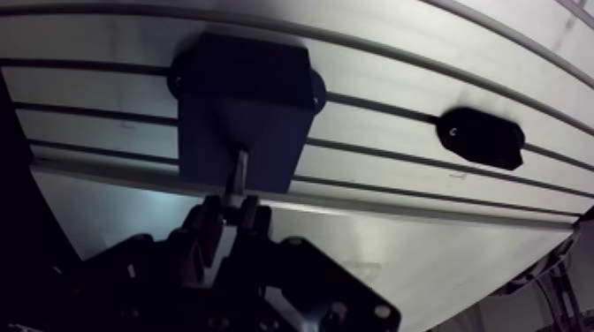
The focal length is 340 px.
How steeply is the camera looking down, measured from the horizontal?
44 degrees
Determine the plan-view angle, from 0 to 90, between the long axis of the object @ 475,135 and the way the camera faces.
88 degrees
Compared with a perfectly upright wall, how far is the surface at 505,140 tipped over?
24 degrees
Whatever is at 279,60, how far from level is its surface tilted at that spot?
86 degrees
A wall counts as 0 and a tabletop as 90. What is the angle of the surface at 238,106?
87 degrees
